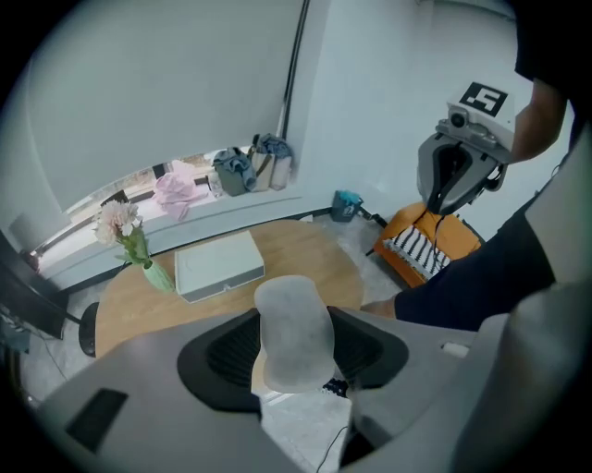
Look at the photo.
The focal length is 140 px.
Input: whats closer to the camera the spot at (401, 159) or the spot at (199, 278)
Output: spot at (199, 278)
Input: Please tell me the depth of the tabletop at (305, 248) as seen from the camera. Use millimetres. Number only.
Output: 549
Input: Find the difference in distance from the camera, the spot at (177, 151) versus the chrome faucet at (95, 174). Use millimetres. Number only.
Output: Not in this picture.
